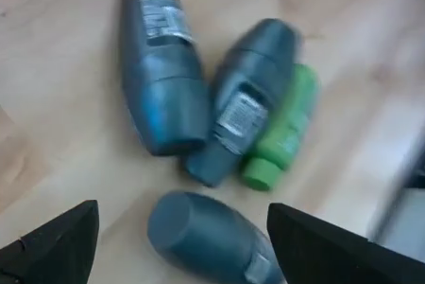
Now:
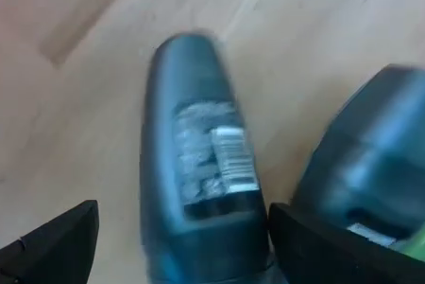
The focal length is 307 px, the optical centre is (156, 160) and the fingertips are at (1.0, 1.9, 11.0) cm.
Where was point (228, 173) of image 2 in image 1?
[173, 27]
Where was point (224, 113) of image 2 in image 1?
[170, 1]
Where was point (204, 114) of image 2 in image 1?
out of view
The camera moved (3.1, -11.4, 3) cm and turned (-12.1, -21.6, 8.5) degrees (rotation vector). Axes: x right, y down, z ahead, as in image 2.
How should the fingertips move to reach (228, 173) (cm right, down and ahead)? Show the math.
Match in image 1: (173, 27)
Lens distortion: small
Corrected for the turn = (173, 27) rotated by (12.1, 21.6, -8.5) degrees = (277, -88)
Parallax in y = -88 − 173 = -261 px
Pixels from centre = -88 − 160 = -248 px
Depth = (focal length × move down − pixels from centre × move ahead) / parallax = (307 × (-11.4) − (-248) × 3) / (-261) = (-3499.8 − (-744)) / (-261) = -2755.8 / (-261) = 10.6 cm
Right of the camera = (x − centre x) × depth / focal length = (228 − 156) × 10.6 / 307 = 2.5 cm
Down from the camera = (y − centre y) × depth / focal length = (173 − 160) × 10.6 / 307 = 0.4 cm
From the fingertips = (right, down, depth) − fingertips = (2.5, 0.4, 10.6) − (1.0, 1.9, 11.0) = (1.5, -1.5, -0.4) cm
Between the fingers? maybe
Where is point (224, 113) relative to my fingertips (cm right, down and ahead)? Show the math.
Match in image 1: (170, 1)
Lens distortion: small
Corrected for the turn = (170, 1) rotated by (12.1, 21.6, -8.5) degrees = (270, -123)
Parallax in y = -123 − 113 = -236 px
Pixels from centre = -123 − 160 = -283 px
Depth = (focal length × move down − pixels from centre × move ahead) / parallax = (307 × (-11.4) − (-283) × 3) / (-236) = (-3499.8 − (-849)) / (-236) = -2650.8 / (-236) = 11.2 cm
Right of the camera = (x − centre x) × depth / focal length = (224 − 156) × 11.2 / 307 = 2.5 cm
Down from the camera = (y − centre y) × depth / focal length = (113 − 160) × 11.2 / 307 = -1.7 cm
From the fingertips = (right, down, depth) − fingertips = (2.5, -1.7, 11.2) − (1.0, 1.9, 11.0) = (1.5, -3.6, 0.2) cm
Between the fingers? no
